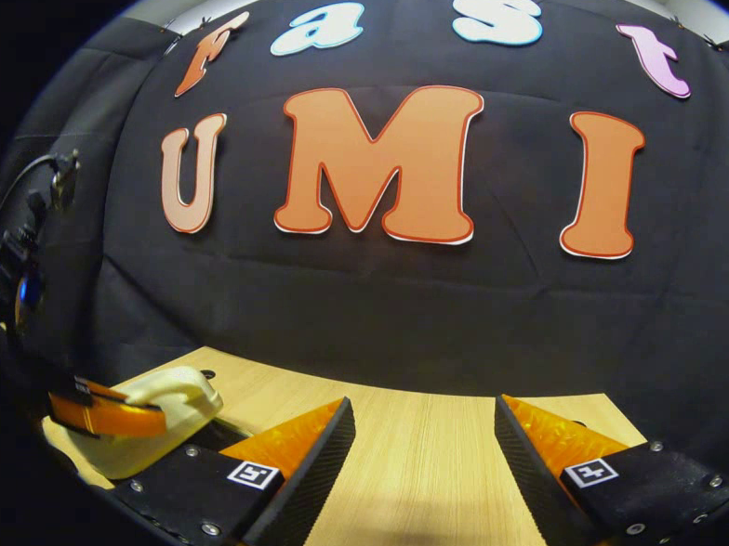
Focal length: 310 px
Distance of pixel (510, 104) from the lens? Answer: Maybe 38.2 centimetres.
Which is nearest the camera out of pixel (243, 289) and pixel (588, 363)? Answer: Pixel (588, 363) sits closer.
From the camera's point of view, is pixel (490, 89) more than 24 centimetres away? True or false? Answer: True.
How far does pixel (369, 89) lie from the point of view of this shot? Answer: Close to 44.7 centimetres.
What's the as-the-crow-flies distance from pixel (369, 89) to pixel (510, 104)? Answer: ~25.1 centimetres
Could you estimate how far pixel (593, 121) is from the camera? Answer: 33.9 centimetres, roughly.
